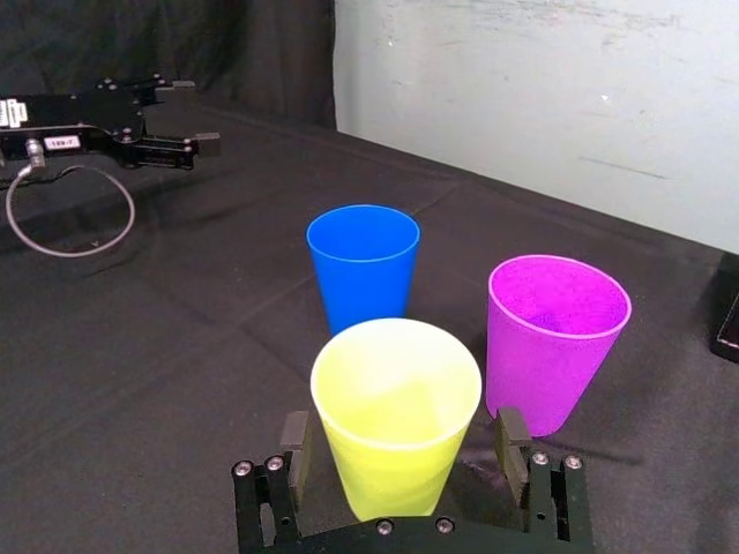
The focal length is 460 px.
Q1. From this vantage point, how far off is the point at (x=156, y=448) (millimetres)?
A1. about 238 mm

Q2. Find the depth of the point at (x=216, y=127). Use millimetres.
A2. about 662 mm

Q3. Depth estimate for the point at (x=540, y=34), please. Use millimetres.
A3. about 654 mm

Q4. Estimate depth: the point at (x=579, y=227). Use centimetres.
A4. about 42.4 cm

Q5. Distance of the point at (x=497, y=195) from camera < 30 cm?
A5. no

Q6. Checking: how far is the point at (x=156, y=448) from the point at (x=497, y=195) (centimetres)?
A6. about 38.8 cm

